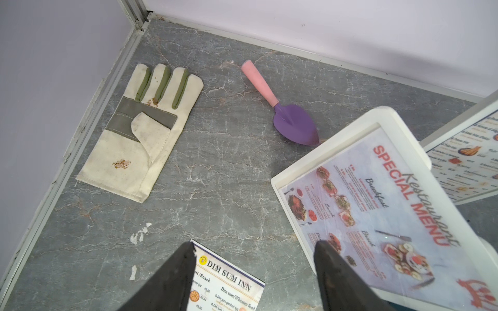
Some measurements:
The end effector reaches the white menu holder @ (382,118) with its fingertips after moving 0.120 metres to the right, 0.043 metres up and 0.093 metres forward.
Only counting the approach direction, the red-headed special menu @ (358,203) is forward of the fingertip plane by 0.089 metres.
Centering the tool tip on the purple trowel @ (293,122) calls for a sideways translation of 0.086 metres to the right.
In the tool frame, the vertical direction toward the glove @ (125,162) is down.
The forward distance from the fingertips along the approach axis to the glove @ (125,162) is 0.217 metres.
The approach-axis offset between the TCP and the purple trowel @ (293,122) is 0.284 metres.
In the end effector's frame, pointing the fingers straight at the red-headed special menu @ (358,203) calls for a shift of 0.121 metres to the right and 0.048 metres down.
